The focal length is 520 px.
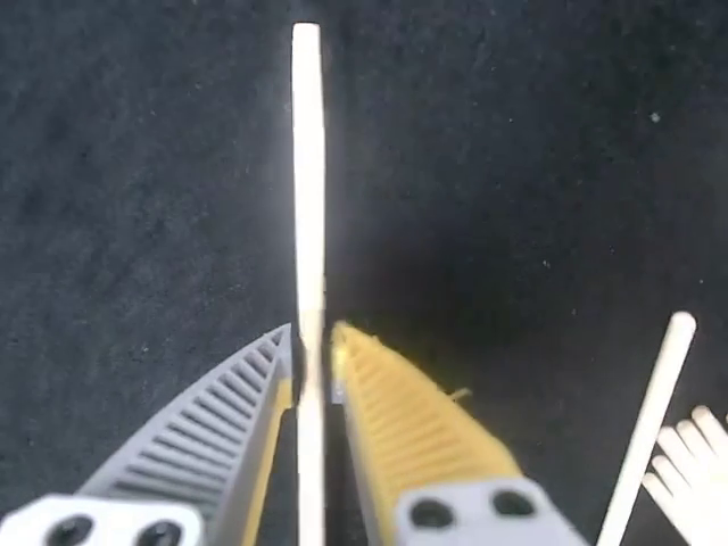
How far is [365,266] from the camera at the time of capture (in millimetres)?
135

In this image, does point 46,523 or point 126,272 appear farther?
point 126,272

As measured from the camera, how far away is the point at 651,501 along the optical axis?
0.514ft

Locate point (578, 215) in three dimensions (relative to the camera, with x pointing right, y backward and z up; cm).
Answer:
(5.7, -13.0, 1.3)

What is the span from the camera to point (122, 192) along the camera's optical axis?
0.122m

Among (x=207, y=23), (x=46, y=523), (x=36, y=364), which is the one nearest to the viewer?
(x=46, y=523)

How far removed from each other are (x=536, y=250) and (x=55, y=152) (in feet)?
0.384

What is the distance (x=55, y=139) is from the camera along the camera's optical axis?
11.6cm

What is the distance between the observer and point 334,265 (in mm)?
135

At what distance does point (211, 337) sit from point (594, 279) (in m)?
0.103

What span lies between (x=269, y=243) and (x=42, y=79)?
0.200 feet

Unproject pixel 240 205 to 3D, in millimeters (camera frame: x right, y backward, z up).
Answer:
(-28, -129, 15)

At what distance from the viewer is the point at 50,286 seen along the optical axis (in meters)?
0.127

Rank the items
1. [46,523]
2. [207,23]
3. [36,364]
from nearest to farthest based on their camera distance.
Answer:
[46,523] → [207,23] → [36,364]

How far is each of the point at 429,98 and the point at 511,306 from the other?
0.190 ft

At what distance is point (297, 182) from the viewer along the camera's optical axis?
12.8 centimetres

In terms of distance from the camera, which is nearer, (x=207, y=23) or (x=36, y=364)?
(x=207, y=23)

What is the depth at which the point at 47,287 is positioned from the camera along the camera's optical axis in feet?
0.416

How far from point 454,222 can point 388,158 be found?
0.023 metres

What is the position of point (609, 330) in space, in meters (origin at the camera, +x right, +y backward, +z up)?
(0.069, -0.139, -0.017)

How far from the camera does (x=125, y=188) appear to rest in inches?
4.82

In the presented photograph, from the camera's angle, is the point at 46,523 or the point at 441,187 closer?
the point at 46,523
